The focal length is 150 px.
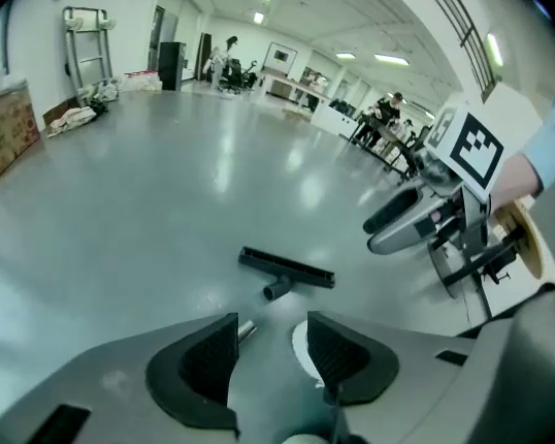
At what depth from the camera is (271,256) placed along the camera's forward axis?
1.340 feet

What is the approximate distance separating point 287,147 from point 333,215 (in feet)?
2.104

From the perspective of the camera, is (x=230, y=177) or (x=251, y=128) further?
(x=251, y=128)

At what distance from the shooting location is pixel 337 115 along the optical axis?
4.120 metres

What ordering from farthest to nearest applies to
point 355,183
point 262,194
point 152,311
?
point 355,183
point 262,194
point 152,311

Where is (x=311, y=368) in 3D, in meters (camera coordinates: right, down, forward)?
(0.082, 0.340, 0.273)

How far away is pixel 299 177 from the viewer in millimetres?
813

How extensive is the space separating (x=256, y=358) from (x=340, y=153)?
1.757 m

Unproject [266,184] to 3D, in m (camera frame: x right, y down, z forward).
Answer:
(-0.046, -0.163, 0.666)

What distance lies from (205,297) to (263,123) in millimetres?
1469

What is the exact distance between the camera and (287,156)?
945mm

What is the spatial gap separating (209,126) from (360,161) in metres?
1.561

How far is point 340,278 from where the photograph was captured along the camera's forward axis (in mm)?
479

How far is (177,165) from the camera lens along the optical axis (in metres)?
0.556

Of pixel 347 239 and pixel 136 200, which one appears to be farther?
pixel 347 239

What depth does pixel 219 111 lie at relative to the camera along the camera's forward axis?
121.9cm

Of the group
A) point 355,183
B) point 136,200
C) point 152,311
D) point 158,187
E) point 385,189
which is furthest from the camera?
point 385,189

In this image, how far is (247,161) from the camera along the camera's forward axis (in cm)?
73.8

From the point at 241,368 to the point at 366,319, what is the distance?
0.398 meters

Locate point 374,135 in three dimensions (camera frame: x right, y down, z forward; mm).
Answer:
(1750, -1586, 2421)

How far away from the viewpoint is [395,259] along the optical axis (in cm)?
66.9

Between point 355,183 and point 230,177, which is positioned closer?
point 230,177

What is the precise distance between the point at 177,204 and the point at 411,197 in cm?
56.2
